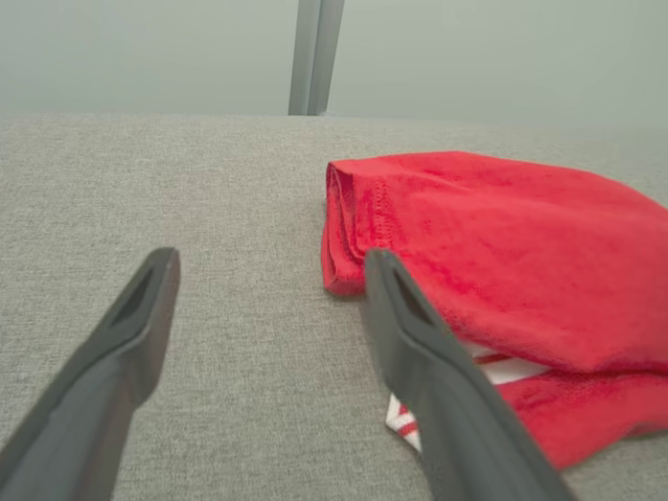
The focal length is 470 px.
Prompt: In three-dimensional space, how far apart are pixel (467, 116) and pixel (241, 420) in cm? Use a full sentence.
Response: Between pixel (467, 116) and pixel (241, 420), the distance is 78.1cm.

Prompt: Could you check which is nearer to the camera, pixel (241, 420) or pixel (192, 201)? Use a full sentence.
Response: Comparing how far pixel (241, 420) and pixel (192, 201) are from the camera, the nearer is pixel (241, 420).

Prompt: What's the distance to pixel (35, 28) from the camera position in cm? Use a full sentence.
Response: The distance from the camera to pixel (35, 28) is 58.0cm.

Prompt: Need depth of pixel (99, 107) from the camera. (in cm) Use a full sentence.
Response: The z-distance from the camera to pixel (99, 107) is 66.9cm.

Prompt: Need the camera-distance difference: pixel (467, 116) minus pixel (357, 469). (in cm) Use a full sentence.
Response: Depth-wise, pixel (467, 116) exceeds pixel (357, 469) by 67.1cm.

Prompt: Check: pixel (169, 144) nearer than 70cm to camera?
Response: yes

